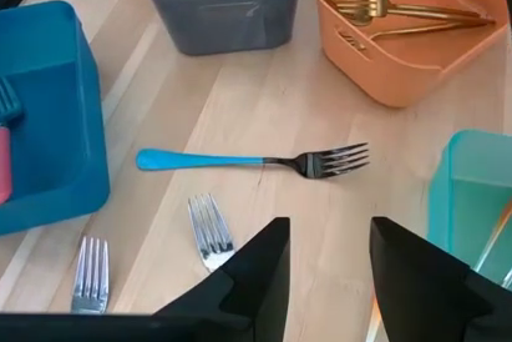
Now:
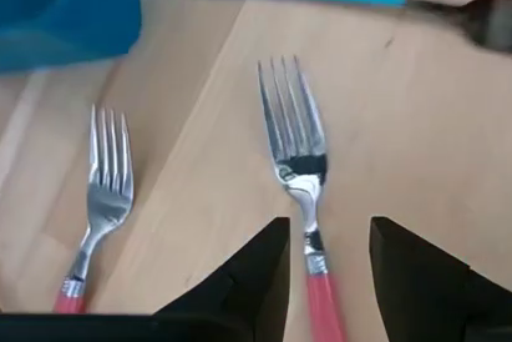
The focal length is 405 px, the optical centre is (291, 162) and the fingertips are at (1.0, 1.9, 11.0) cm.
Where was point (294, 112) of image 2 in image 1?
[212, 223]
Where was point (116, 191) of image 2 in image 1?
[95, 299]
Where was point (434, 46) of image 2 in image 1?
[283, 181]
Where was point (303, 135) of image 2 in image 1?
[218, 234]
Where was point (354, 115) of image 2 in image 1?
[246, 223]
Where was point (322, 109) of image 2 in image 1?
[227, 220]
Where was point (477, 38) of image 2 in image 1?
[303, 173]
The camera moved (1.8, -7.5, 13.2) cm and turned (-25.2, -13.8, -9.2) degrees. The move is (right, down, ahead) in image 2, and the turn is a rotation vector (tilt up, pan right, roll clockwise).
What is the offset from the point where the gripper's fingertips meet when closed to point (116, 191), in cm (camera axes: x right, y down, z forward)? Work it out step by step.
In image 1: (95, 299)
Lens distortion: small
Without the rotation = (95, 299) rotated by (25.2, 13.8, 9.2) degrees = (206, 90)
Parallax in y = 90 - 191 = -101 px
Pixels from centre = 90 - 162 = -72 px
Depth = (focal length · move down - pixels from centre · move ahead) / parallax = (405 · (-7.5) - (-72) · 13.2) / (-101) = (-3037.5 - (-950.4)) / (-101) = -2087.1 / (-101) = 20.7 cm
Right of the camera = (x - centre x) · depth / focal length = (116 - 291) · 20.7 / 405 = -8.9 cm
Down from the camera = (y - centre y) · depth / focal length = (191 - 162) · 20.7 / 405 = 1.5 cm
Offset = (right, down, depth) - fingertips = (-8.9, 1.5, 20.7) - (1.0, 1.9, 11.0) = (-9.9, -0.4, 9.7) cm
Between the fingers? no
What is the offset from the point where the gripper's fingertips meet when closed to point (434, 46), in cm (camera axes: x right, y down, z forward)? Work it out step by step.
In image 1: (283, 181)
Lens distortion: small
Without the rotation = (283, 181) rotated by (25.2, 13.8, 9.2) degrees = (399, -1)
Parallax in y = -1 - 46 = -47 px
Pixels from centre = -1 - 162 = -163 px
Depth = (focal length · move down - pixels from centre · move ahead) / parallax = (405 · (-7.5) - (-163) · 13.2) / (-47) = (-3037.5 - (-2151.6)) / (-47) = -885.9 / (-47) = 18.8 cm
Right of the camera = (x - centre x) · depth / focal length = (434 - 291) · 18.8 / 405 = 6.6 cm
Down from the camera = (y - centre y) · depth / focal length = (46 - 162) · 18.8 / 405 = -5.4 cm
Offset = (right, down, depth) - fingertips = (6.6, -5.4, 18.8) - (1.0, 1.9, 11.0) = (5.6, -7.3, 7.8) cm
Between the fingers? no
